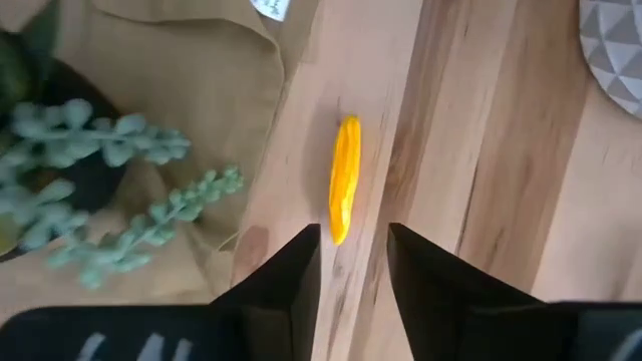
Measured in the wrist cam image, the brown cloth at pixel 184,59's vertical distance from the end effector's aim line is 0.056 metres up.
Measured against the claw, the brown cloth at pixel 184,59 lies left.
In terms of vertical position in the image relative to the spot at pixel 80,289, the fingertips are further up.
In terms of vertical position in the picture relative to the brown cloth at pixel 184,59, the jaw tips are further down.
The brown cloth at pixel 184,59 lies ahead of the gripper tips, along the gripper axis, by 0.086 metres.
